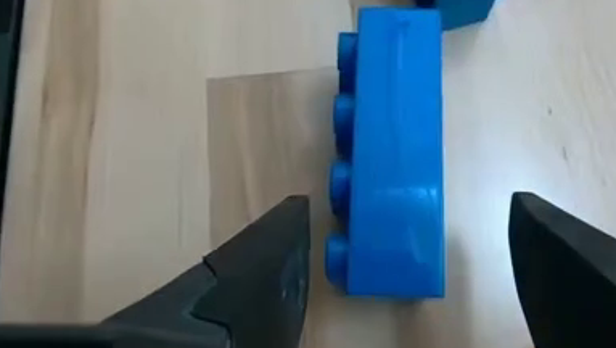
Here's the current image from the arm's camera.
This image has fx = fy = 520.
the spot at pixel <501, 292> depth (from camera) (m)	0.13
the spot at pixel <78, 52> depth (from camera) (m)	0.16
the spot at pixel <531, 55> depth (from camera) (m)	0.14
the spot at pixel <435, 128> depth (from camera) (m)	0.11
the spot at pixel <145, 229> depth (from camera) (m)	0.14
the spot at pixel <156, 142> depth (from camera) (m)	0.15
